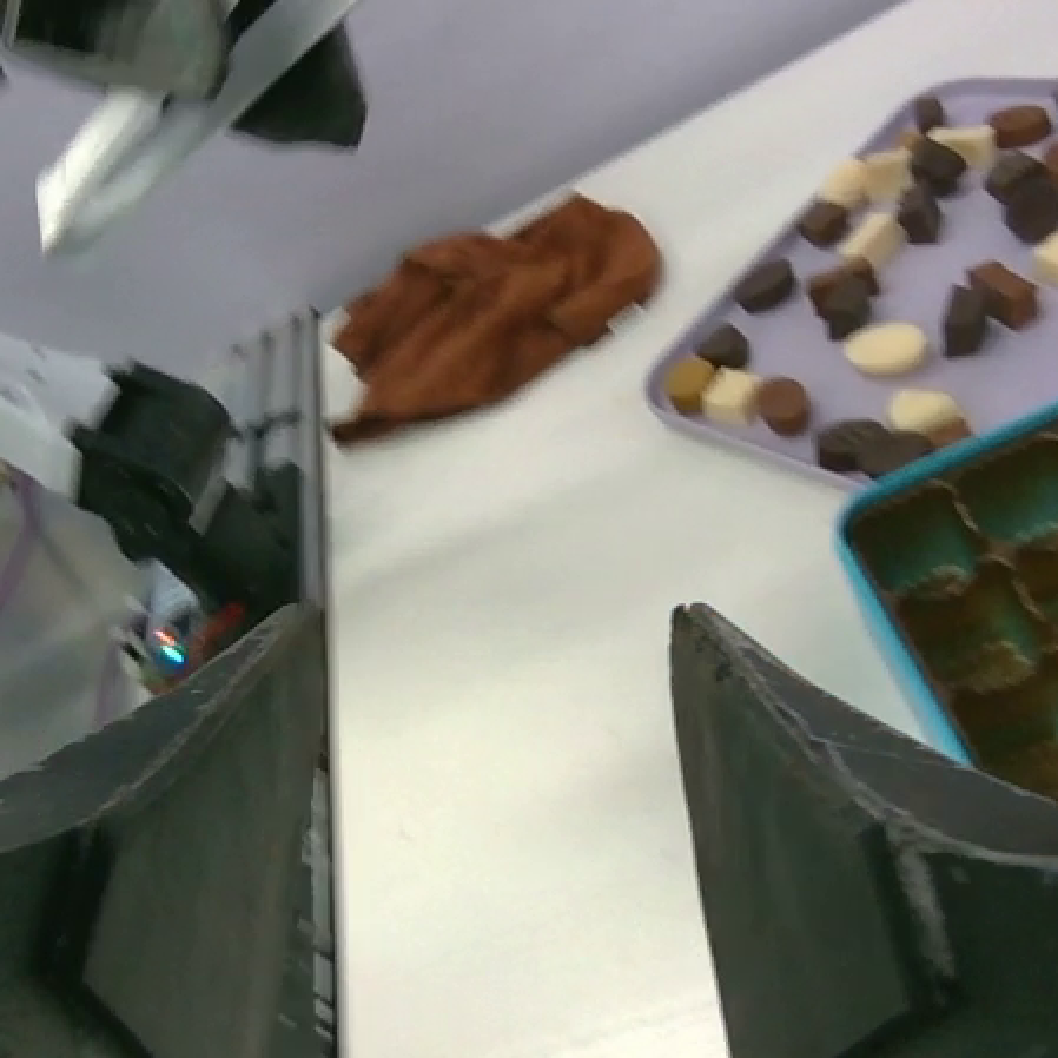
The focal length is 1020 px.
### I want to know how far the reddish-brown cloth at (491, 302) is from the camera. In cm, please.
67.9

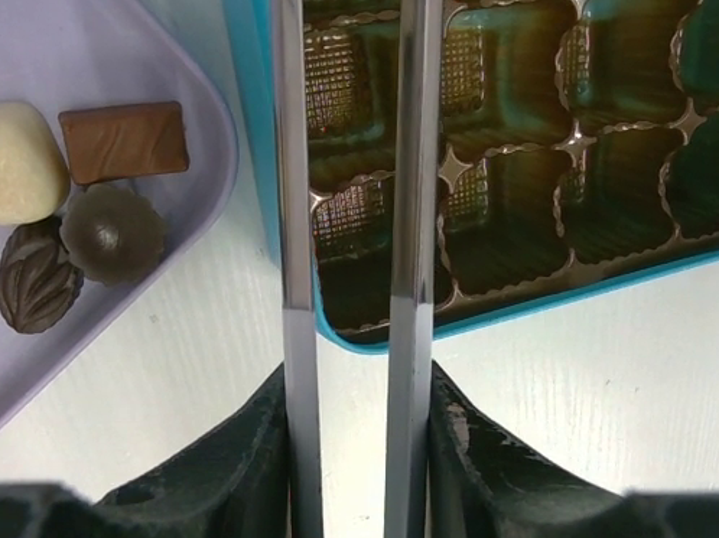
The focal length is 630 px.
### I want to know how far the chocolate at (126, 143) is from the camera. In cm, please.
17.7

